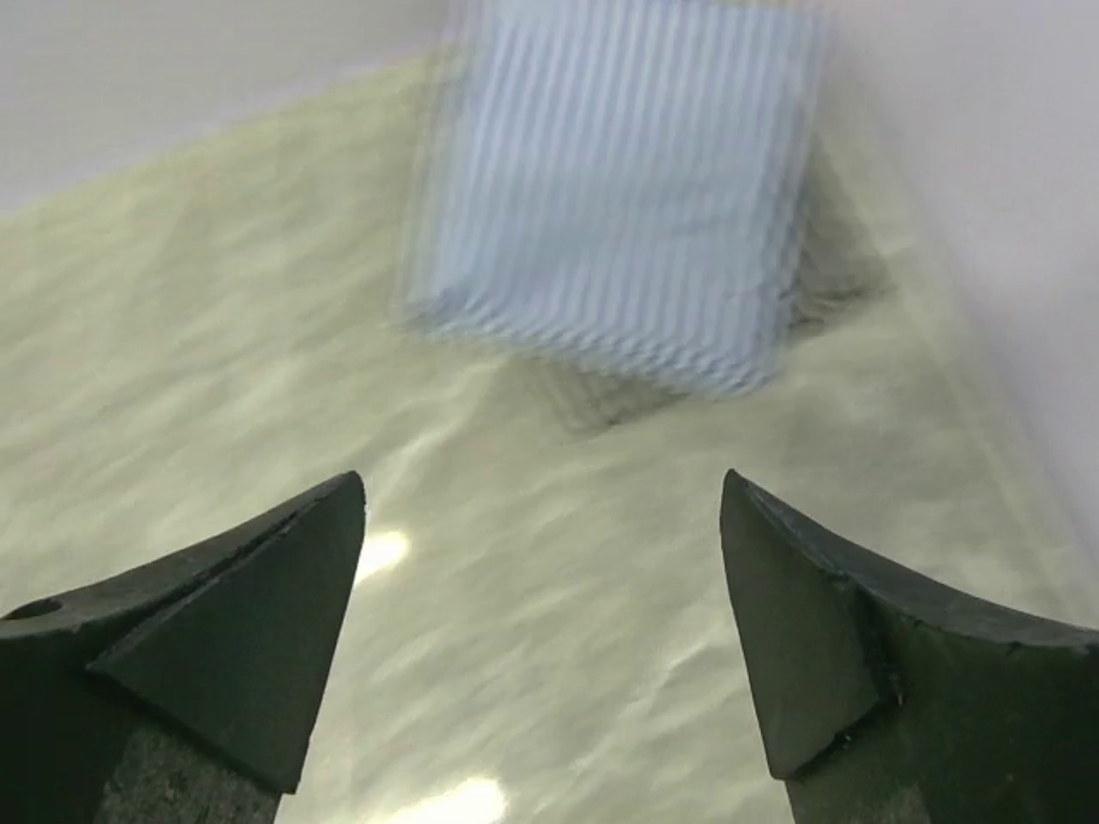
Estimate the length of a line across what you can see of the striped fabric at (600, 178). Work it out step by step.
Actual size ≈ 20.1 cm
Edges: (449, 154), (795, 210)
Apparent size = √((795 − 449)² + (210 − 154)²) = 351 px
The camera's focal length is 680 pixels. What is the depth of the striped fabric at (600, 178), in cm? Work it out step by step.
Distance from the camera = focal length × actual size ÷ apparent size = 680 × 20.1 ÷ 351 = 38.9 cm
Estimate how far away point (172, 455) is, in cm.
36.4
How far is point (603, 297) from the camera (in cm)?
37.8
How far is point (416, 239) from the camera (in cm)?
38.1
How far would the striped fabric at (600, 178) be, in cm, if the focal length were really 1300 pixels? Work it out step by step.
Distance from the camera = focal length × actual size ÷ apparent size = 1300 × 20.1 ÷ 351 = 74.4 cm
